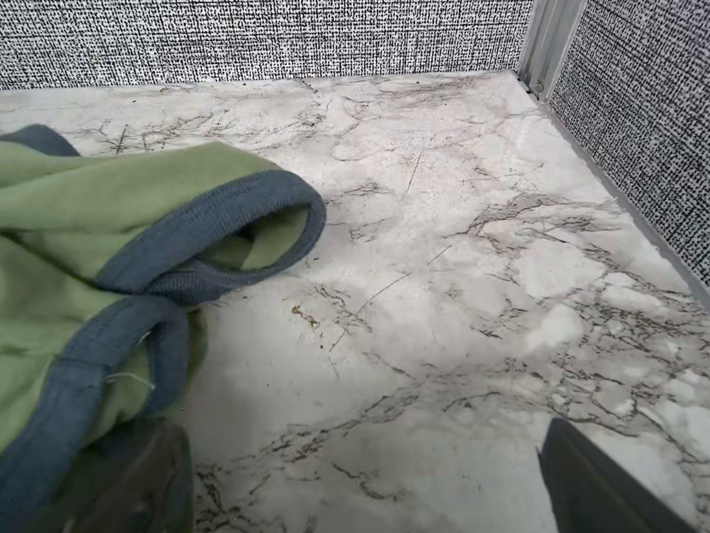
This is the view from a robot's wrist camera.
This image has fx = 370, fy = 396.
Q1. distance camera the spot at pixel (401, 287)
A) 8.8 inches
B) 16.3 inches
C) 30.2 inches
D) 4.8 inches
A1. A) 8.8 inches

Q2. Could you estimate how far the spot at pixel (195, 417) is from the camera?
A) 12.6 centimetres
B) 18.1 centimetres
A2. B) 18.1 centimetres

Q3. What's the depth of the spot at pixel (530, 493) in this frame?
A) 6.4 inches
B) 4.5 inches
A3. A) 6.4 inches

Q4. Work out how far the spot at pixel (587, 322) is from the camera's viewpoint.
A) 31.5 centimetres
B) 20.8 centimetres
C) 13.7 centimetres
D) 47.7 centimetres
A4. B) 20.8 centimetres

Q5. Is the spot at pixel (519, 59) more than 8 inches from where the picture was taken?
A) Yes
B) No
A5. A) Yes

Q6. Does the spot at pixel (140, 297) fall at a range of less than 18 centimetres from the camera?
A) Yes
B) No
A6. A) Yes

